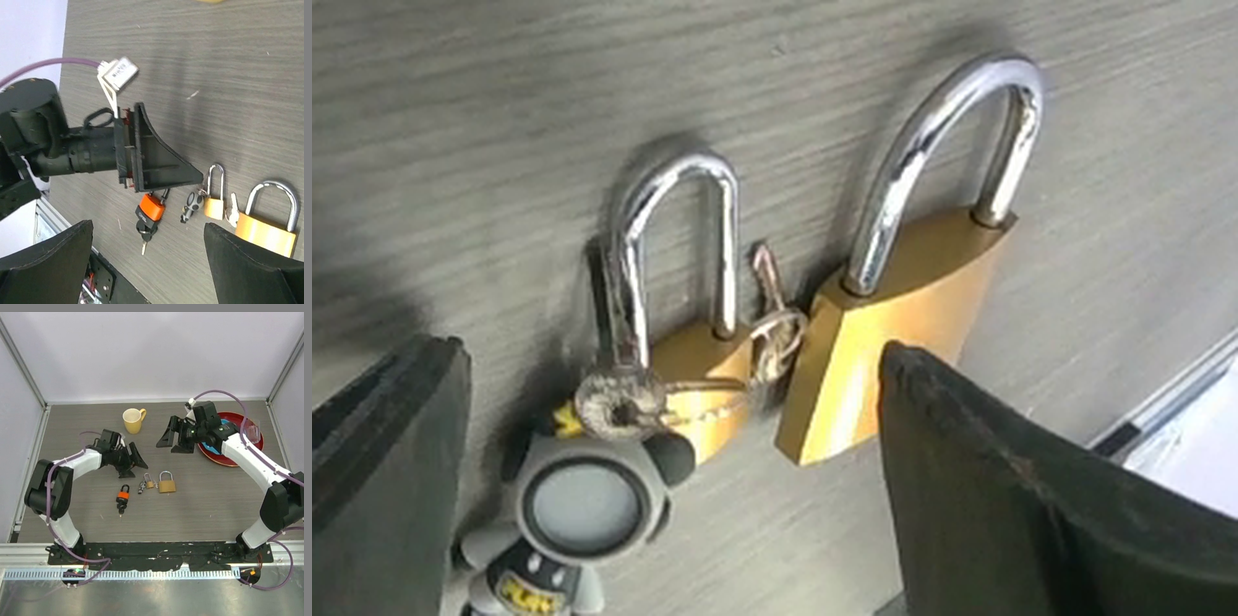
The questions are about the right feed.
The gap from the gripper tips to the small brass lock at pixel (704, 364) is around 44mm.
